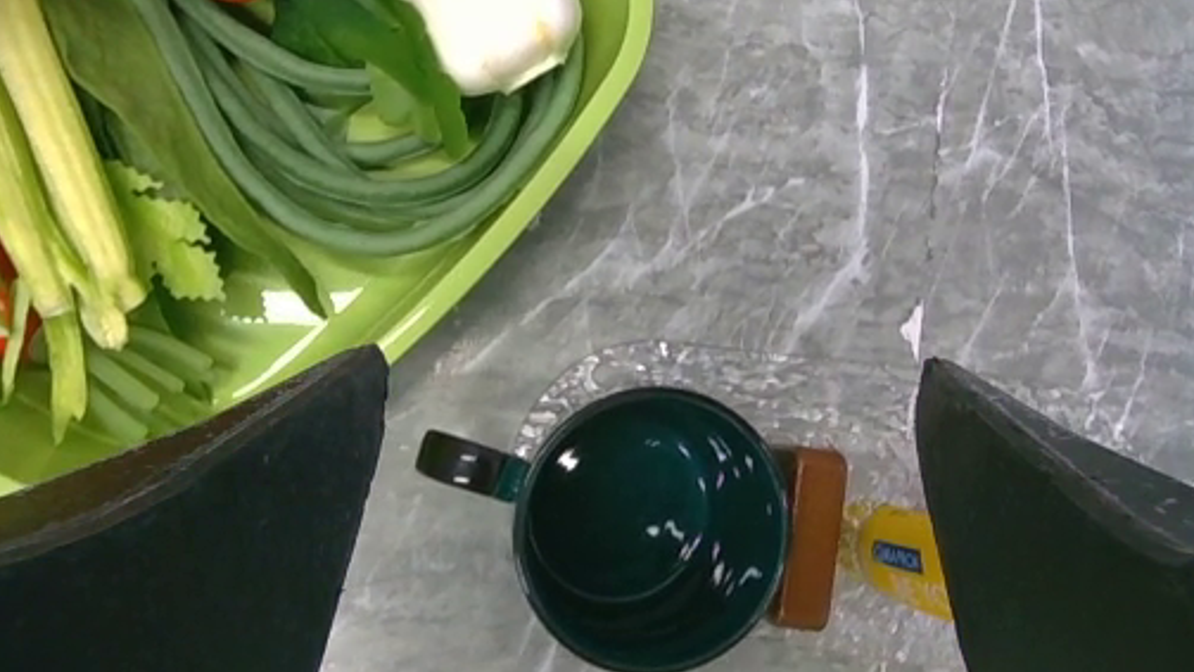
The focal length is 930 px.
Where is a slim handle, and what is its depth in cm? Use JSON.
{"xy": [459, 461], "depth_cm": 29.5}
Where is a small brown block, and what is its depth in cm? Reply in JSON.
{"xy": [813, 471], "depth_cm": 31.3}
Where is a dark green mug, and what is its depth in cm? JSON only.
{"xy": [649, 502], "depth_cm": 36.7}
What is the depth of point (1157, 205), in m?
0.464
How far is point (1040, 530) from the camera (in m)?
0.096
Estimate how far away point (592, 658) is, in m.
0.279
